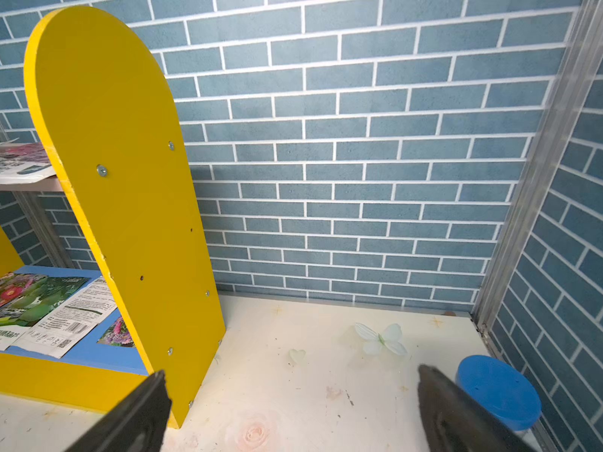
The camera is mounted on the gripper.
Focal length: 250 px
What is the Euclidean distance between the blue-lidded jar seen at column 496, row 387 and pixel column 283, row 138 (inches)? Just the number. 19.2
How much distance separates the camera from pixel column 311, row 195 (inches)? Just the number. 22.9
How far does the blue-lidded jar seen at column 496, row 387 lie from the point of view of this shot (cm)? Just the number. 27.7
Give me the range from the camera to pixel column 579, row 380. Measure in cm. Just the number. 42.5
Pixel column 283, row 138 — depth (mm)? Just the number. 539
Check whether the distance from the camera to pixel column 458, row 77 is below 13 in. no
